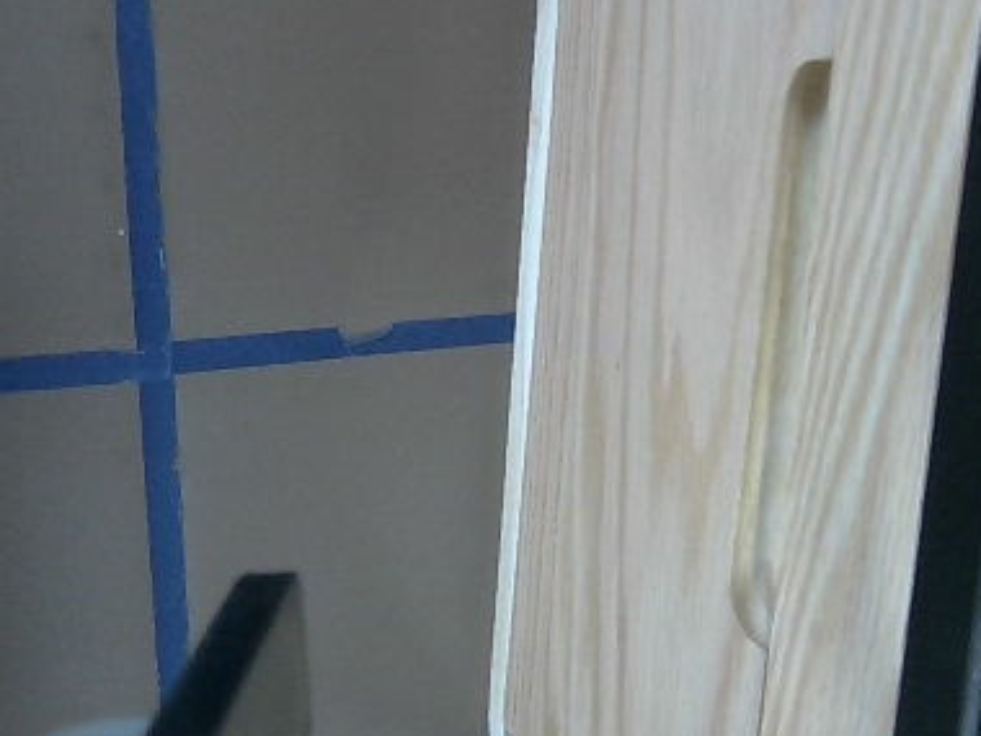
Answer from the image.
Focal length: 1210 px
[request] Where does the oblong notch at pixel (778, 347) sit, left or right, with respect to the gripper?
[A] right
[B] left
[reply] A
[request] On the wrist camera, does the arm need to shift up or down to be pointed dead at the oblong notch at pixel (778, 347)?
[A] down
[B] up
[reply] B
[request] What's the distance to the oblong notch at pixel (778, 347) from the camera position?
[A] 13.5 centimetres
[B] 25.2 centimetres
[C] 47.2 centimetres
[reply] B
